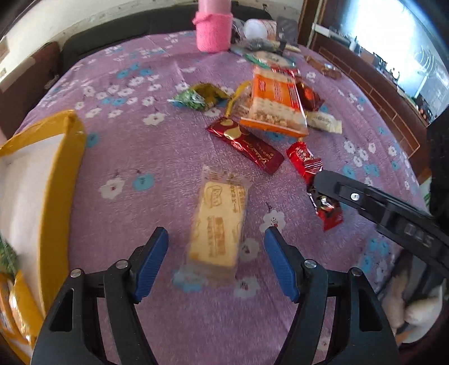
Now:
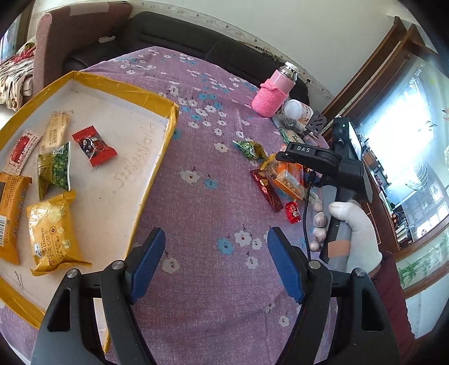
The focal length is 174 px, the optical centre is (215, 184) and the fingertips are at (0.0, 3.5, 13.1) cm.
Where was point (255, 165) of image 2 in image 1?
[215, 115]
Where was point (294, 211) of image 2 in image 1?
[304, 158]
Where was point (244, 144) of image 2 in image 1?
[183, 95]
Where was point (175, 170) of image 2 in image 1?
[94, 188]
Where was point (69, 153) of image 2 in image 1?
[3, 238]
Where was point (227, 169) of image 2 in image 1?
[168, 145]
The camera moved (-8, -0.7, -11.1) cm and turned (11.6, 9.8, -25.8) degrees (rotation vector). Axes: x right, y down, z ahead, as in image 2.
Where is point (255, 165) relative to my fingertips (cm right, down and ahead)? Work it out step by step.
In image 1: (215, 115)
Lens distortion: small
Without the rotation = (215, 115) rotated by (-11.6, -9.8, 25.8) degrees = (208, 152)
Parallax in x = 208 − 255 = -47 px
Pixels from centre = 208 − 215 = -7 px
Depth = (focal length × move right − pixels from centre × move ahead) ÷ parallax = (174 × (-8) − (-7) × (-11.1)) ÷ (-47) = (-1392 − 77.7) ÷ (-47) = -1469.7 ÷ (-47) = 31.3 cm
Right of the camera = (x − centre x) × depth ÷ focal length = (255 − 215) × 31.3 ÷ 174 = 7.2 cm
Down from the camera = (y − centre y) × depth ÷ focal length = (165 − 184) × 31.3 ÷ 174 = -3.4 cm
Offset = (right, down, depth) − fingertips = (7.2, -3.4, 31.3) − (0.0, 3.5, 13.1) = (7.2, -6.9, 18.2) cm
Between the fingers? no
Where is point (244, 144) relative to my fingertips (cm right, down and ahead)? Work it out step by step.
In image 1: (183, 95)
Lens distortion: large, but it has little effect on this depth
Without the rotation = (183, 95) rotated by (-11.6, -9.8, 25.8) degrees = (189, 122)
Parallax in x = 189 − 244 = -55 px
Pixels from centre = 189 − 215 = -26 px
Depth = (focal length × move right − pixels from centre × move ahead) ÷ parallax = (174 × (-8) − (-26) × (-11.1)) ÷ (-55) = (-1392 − 288.6) ÷ (-55) = -1680.6 ÷ (-55) = 30.6 cm
Right of the camera ≈ 5.1 cm
Down from the camera ≈ -7.2 cm
Offset = (right, down, depth) − fingertips = (5.1, -7.2, 30.6) − (0.0, 3.5, 13.1) = (5.1, -10.7, 17.5) cm
Between the fingers? no
